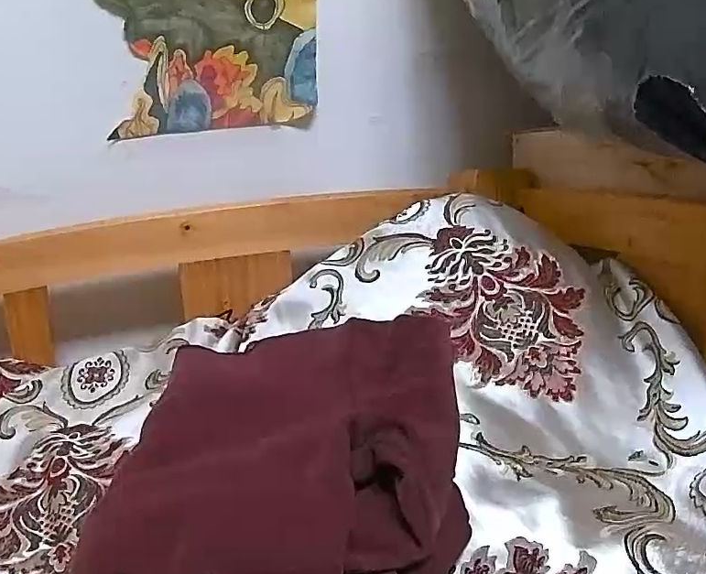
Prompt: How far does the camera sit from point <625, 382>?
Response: 48.0 centimeters

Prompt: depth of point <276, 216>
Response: 70.5 centimeters

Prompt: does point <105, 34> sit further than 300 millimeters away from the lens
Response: Yes

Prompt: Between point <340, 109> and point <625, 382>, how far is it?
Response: 46.7 centimeters

